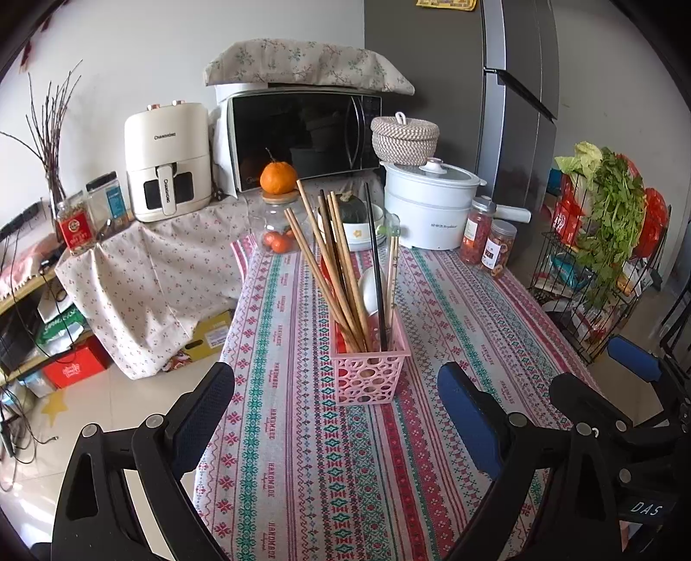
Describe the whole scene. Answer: A table with a patterned cloth stands in a room, with a pink holder full of long sticks in the middle. Kitchen appliances, jars and a white pot are arranged behind it, next to a tall dark fridge. Leafy greens sit in a wire rack on the right, and black gripper parts show along the lower edges.
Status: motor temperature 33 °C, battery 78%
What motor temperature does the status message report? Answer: The motor temperature is reported as 33 °C.
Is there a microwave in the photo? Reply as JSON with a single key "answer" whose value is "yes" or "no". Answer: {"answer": "yes"}
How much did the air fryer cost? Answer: Can't tell from the photo.
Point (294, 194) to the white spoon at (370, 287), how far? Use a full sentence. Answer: The straight-line distance between point (294, 194) and the white spoon at (370, 287) is 35.6 cm.
